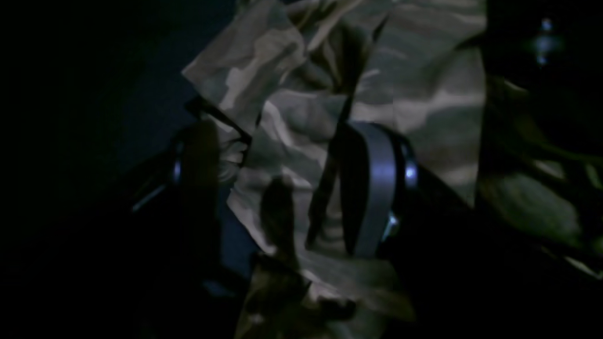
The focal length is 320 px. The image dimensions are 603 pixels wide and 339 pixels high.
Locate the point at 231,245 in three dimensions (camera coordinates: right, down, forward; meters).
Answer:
(-0.058, 0.062, 0.255)

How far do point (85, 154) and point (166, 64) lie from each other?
0.12 m

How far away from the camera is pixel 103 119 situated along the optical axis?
0.29 meters

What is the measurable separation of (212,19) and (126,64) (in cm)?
9.8

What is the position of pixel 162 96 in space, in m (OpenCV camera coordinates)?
(-0.135, -0.071, 0.298)

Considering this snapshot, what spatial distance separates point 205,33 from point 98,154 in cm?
15.7

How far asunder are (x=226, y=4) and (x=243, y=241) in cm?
24.4

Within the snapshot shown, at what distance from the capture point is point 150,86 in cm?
30.1

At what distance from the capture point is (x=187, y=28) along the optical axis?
0.32 meters

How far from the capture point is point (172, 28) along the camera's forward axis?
1.043 ft

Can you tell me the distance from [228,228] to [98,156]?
142 millimetres

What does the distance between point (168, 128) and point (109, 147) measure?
56mm

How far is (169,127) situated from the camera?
0.29 m

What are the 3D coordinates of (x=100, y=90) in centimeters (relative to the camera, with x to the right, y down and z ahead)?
(-19.6, -7.7, 29.8)

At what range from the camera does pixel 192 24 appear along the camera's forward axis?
0.32m

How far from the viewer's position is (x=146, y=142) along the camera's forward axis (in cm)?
28.6

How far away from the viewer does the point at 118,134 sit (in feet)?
0.94

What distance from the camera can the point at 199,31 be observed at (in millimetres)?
318
